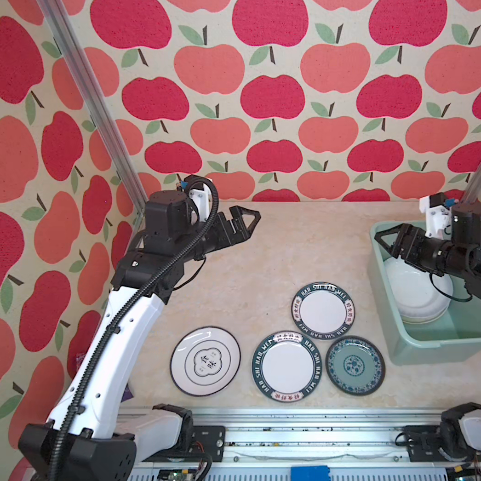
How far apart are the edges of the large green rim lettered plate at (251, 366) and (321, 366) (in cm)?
17.9
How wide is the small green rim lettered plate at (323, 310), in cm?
18.0
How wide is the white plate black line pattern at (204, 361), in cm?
18.7
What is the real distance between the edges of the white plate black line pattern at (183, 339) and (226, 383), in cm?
16.5
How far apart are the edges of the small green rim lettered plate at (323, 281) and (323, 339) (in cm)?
17.3
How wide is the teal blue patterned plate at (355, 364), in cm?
15.1
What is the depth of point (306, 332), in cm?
91.1
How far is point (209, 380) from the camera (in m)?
0.84
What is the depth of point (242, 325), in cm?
94.2
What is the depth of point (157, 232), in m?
0.51
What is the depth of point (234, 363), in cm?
86.2
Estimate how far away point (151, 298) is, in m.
0.46
